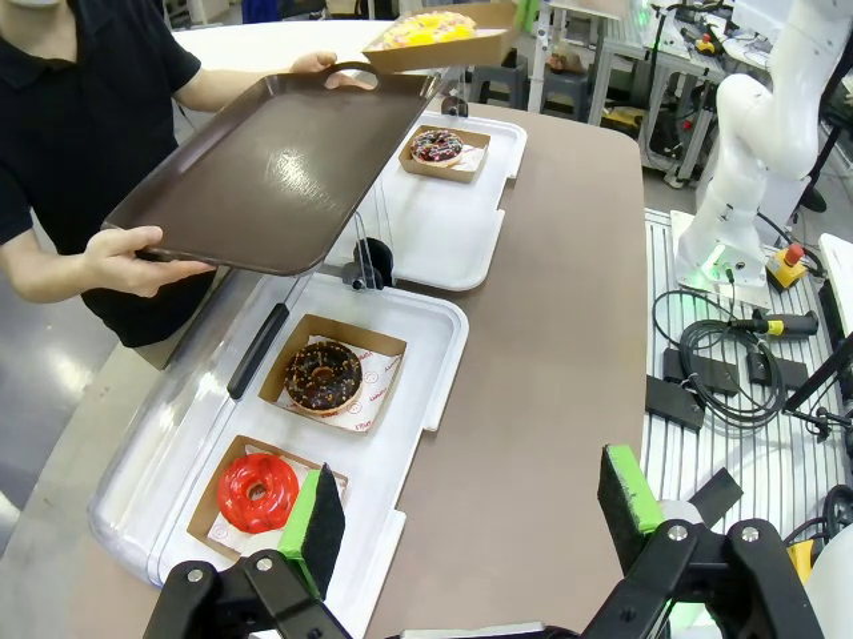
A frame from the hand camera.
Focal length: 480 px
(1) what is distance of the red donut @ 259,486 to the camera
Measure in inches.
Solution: 18.9 inches
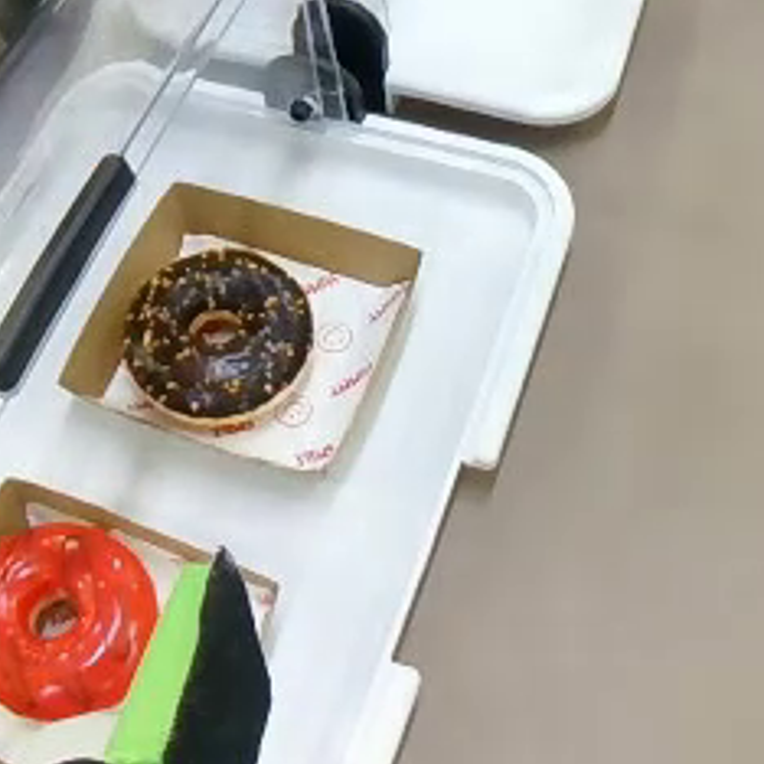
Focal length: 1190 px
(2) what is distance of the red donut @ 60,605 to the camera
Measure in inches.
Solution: 18.8 inches
